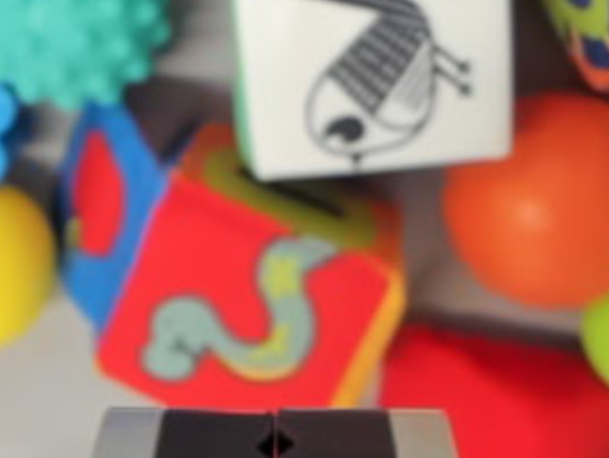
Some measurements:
Question: In this picture, how far from the camera is the surface at 453,139?
Answer: The surface at 453,139 sits about 13.5 inches away.

Question: Has the surface at 440,155 got more than 7.3 inches of space between it and the camera?
Answer: Yep.

Question: What's the depth of the surface at 150,261 in this frame?
Answer: Somewhere near 14.0 inches.

Question: At what distance from the camera does the surface at 515,231 appear?
Answer: 14.3 inches from the camera.

Question: Tell me the distance from the camera to the surface at 86,84.
Answer: The depth is 14.3 inches.

Question: How far off is the surface at 150,261 from the surface at 515,231?
Answer: approx 4.5 inches

Question: At what distance from the camera does the surface at 288,164 appear?
Answer: Roughly 13.6 inches from the viewpoint.

Question: Tell me the distance from the camera to the surface at 182,10.
Answer: The surface at 182,10 sits about 16.1 inches away.

